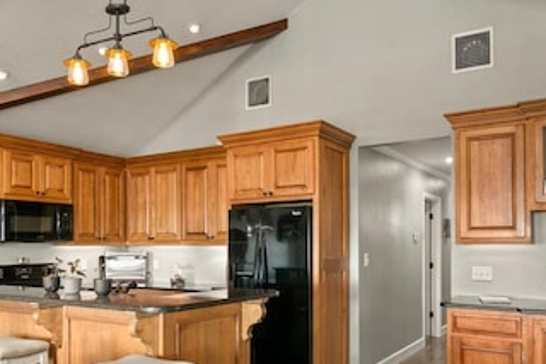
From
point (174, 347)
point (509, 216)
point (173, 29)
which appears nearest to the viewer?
point (174, 347)

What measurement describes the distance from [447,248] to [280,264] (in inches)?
158

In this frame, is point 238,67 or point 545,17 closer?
point 545,17

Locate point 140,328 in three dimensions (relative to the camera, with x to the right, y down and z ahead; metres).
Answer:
(-0.70, 0.79, 2.65)

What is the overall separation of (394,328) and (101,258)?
3751 millimetres

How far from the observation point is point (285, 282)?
4.47 meters

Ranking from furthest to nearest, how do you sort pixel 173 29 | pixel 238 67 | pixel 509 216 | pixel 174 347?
1. pixel 238 67
2. pixel 173 29
3. pixel 509 216
4. pixel 174 347

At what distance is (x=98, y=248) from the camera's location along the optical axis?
650 cm

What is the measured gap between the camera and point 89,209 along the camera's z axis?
6063mm

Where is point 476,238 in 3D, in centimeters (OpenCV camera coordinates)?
(162, 45, 385)

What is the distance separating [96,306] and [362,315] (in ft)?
9.36

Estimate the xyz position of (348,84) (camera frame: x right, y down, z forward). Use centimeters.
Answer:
(77, -95, 511)

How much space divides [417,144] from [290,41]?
1731 millimetres

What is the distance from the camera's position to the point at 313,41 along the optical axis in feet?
17.7

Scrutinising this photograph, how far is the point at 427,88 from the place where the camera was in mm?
4656

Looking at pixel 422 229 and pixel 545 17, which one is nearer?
pixel 545 17

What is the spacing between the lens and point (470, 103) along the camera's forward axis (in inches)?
175

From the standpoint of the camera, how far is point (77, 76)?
3004mm

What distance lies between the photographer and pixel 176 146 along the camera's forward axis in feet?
21.0

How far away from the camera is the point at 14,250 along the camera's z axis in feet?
18.0

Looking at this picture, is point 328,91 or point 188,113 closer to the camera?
point 328,91

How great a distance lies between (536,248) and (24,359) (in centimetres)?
372

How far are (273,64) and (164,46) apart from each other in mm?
2885
